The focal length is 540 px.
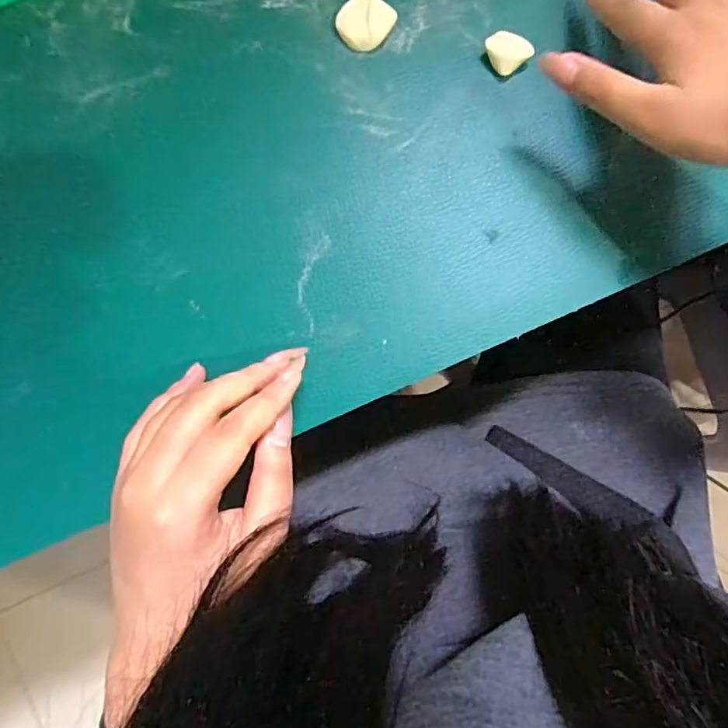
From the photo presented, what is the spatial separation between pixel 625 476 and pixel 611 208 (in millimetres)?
208

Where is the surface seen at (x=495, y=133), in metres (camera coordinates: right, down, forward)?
(0.080, -0.140, 0.310)

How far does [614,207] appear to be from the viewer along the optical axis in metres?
0.312

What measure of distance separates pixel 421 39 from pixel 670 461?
349mm

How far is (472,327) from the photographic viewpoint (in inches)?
12.23

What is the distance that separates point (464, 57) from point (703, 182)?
16.5cm

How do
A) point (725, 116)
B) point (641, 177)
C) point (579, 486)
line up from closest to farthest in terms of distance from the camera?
1. point (725, 116)
2. point (641, 177)
3. point (579, 486)

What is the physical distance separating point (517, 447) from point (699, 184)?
0.233 m

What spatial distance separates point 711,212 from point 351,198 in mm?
221

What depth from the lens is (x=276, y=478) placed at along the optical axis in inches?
10.61

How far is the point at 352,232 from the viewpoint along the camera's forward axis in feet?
1.026

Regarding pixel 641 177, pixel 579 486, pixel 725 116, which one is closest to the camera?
pixel 725 116

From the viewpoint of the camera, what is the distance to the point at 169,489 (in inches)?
9.60

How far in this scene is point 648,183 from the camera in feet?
1.012

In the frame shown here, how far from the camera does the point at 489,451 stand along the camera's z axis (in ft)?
1.336

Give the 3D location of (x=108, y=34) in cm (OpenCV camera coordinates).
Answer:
(-14.7, -19.2, 31.0)

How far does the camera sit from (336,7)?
30.8 cm

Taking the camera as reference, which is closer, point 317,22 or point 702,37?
point 702,37

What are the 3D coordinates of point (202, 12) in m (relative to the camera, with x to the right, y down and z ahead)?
(-0.095, -0.208, 0.309)

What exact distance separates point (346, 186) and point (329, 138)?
0.101 ft

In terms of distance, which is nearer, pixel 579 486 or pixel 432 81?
pixel 432 81

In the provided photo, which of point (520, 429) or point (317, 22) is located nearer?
point (317, 22)

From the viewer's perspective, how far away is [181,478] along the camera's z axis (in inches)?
9.64
